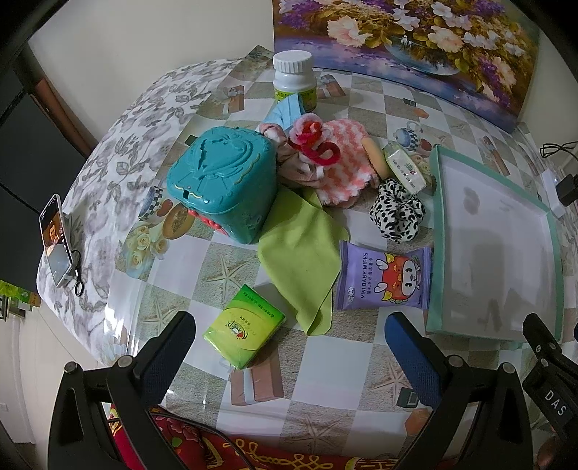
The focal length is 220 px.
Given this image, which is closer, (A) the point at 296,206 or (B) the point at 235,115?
(A) the point at 296,206

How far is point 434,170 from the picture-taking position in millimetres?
229

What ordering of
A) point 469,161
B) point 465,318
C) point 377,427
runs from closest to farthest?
point 377,427 < point 465,318 < point 469,161

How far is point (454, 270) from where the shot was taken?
7.81 inches

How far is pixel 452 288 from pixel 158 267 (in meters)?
0.332

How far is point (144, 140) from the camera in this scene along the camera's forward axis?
335 millimetres

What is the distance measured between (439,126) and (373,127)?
14.0cm

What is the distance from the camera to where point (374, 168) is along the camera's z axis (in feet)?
0.710

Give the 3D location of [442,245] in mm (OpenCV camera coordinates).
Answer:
(153, 8, 185)

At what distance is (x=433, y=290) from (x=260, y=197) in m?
0.190

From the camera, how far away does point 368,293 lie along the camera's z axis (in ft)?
0.618

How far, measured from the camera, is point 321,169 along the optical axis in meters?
0.196

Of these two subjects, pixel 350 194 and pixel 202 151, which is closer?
pixel 202 151

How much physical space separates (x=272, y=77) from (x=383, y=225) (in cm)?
38.7

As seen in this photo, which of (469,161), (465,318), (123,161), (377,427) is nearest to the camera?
(377,427)

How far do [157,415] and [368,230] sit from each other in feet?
1.001

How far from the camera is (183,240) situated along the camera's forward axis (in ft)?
0.782

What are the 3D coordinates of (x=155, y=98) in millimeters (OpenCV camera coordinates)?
(-330, -349, 410)

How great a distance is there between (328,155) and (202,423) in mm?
293

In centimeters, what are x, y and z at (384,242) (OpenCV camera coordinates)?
(10.1, 0.7, 22.3)

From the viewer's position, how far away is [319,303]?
7.93 inches

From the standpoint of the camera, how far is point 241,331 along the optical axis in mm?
174

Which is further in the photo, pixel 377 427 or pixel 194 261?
pixel 194 261
